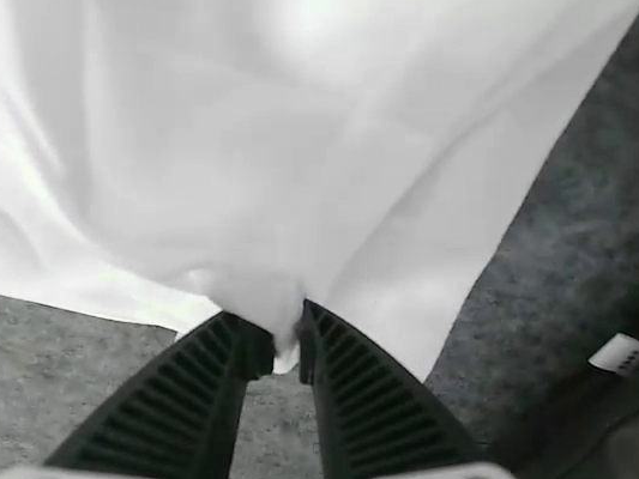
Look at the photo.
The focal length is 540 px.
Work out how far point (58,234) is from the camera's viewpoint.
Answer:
Point (58,234) sits about 5.5 inches away.
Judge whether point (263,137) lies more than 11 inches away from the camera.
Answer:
no
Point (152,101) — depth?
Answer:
Depth: 4.7 inches.
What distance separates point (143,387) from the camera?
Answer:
Its depth is about 3.8 inches.
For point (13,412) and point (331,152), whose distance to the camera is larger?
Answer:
It would be point (13,412).
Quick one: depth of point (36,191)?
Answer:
The camera is 5.2 inches from point (36,191).
